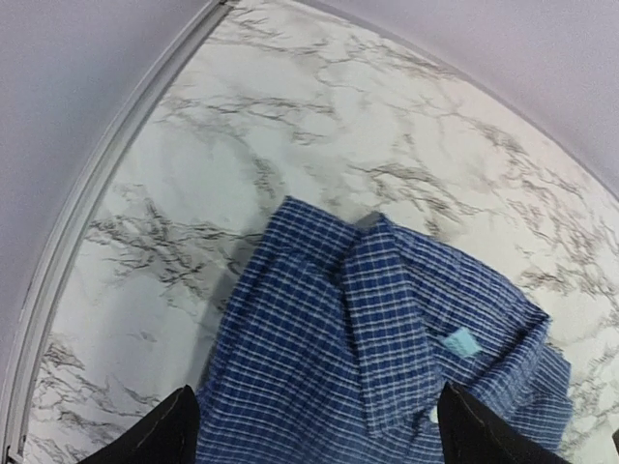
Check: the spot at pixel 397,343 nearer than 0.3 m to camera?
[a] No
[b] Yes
b
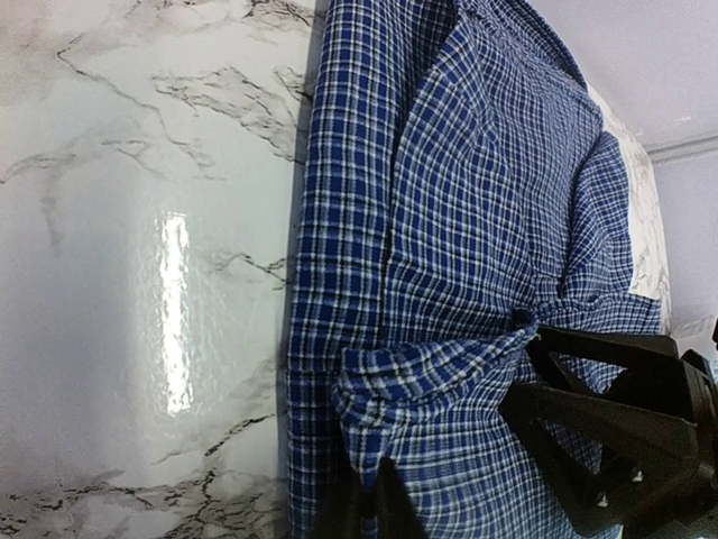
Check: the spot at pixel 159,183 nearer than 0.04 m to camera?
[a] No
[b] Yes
a
